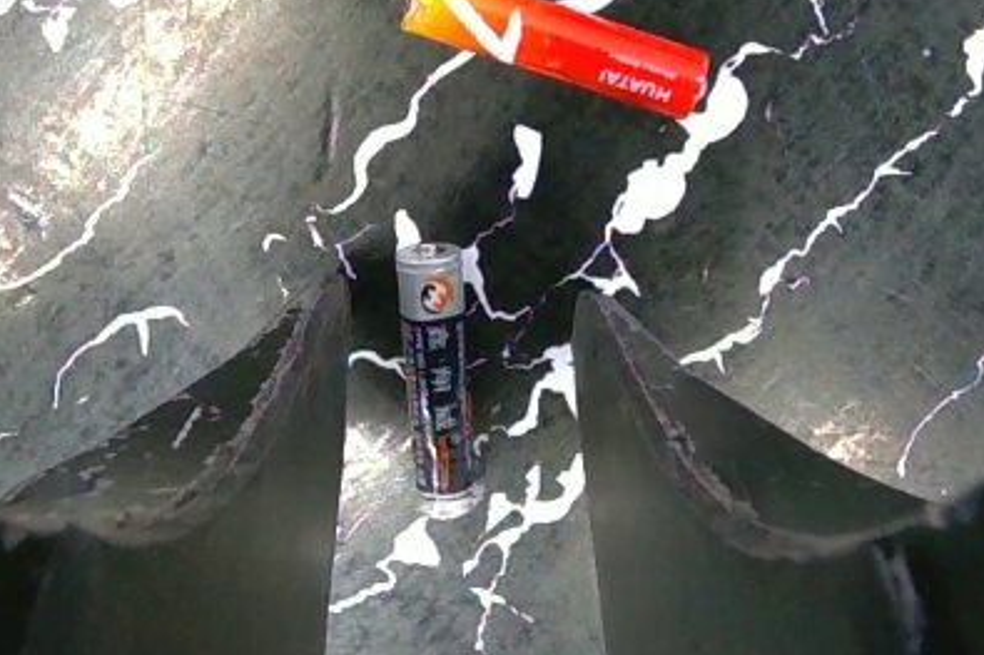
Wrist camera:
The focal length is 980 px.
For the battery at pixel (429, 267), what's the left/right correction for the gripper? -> Left by 0.6 centimetres.
